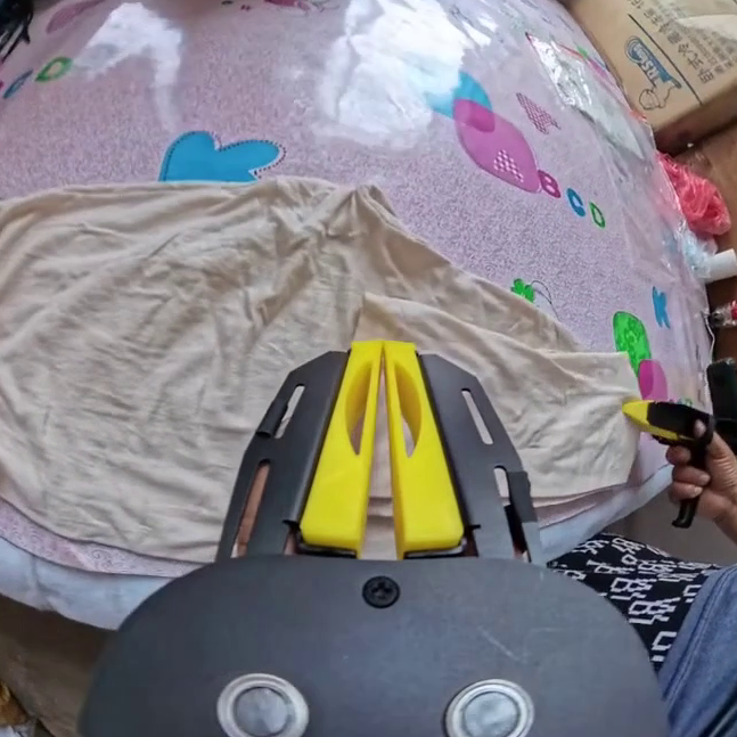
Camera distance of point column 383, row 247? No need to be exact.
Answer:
8 inches.
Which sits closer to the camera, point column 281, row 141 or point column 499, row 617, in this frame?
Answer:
Point column 499, row 617.
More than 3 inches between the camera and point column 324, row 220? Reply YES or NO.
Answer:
YES.
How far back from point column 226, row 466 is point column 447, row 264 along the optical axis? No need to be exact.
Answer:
2 inches.
